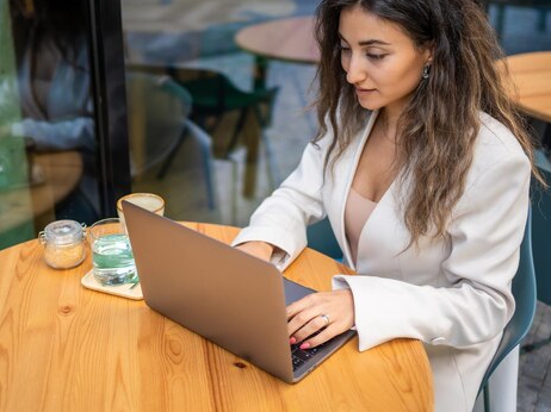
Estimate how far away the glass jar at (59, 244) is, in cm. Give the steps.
Edges: (62, 219), (62, 269)
Physical size ~ 10.9 cm
Size in pixels = 269 - 219 = 50 px
Focal length ~ 780 px
Distance from the camera = focal length * physical size / size in pixels = 780 * 10.9 / 50 = 170.0 cm
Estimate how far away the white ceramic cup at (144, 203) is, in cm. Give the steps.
Edges: (118, 219), (162, 197)
Physical size ~ 11.1 cm
Size in pixels = sqrt((162 - 118)**2 + (219 - 197)**2) = 49 px
Distance from the camera = focal length * physical size / size in pixels = 780 * 11.1 / 49 = 176.7 cm
